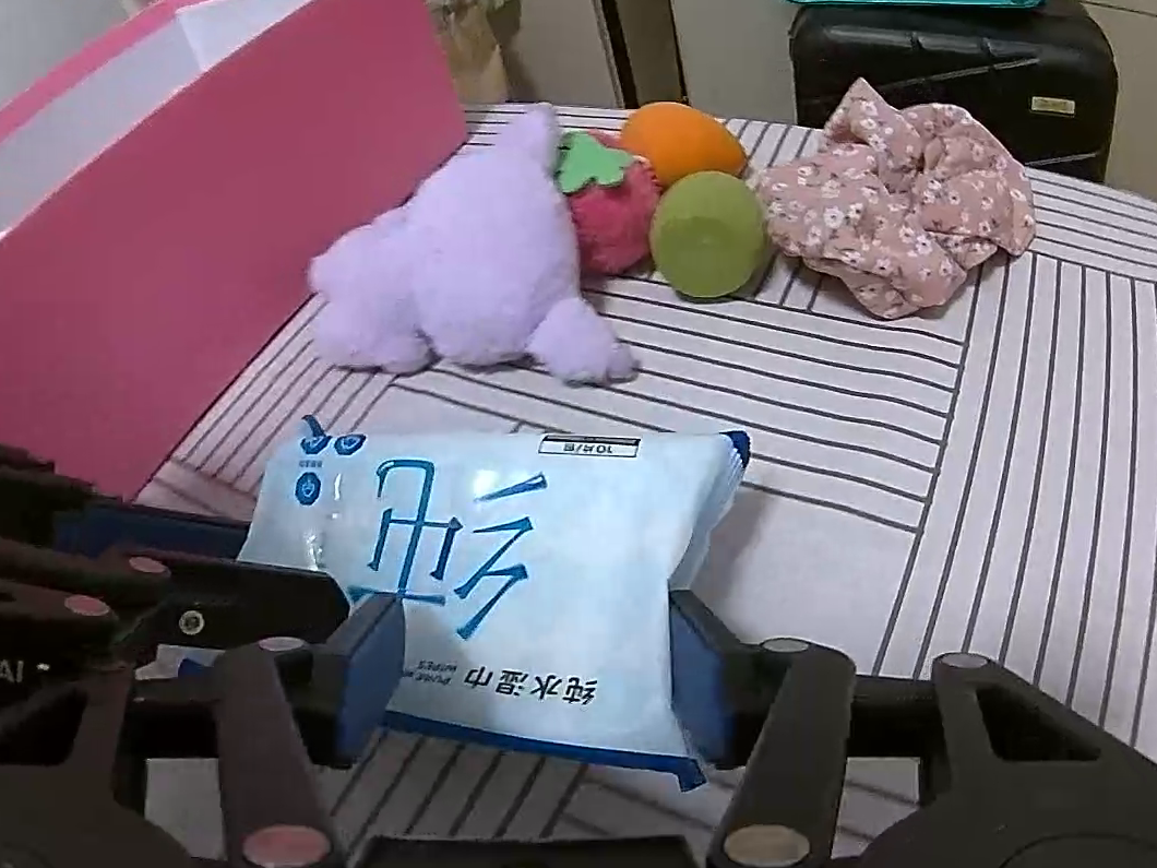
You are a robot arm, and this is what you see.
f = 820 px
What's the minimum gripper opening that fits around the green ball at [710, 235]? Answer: 4.1 cm
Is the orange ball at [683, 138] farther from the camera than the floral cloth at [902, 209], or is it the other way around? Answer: The orange ball
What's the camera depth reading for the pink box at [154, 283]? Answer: 27.0 cm
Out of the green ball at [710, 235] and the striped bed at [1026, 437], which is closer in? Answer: The striped bed
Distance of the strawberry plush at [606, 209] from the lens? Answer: 27.4 cm
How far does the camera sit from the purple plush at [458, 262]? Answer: 25.7 cm
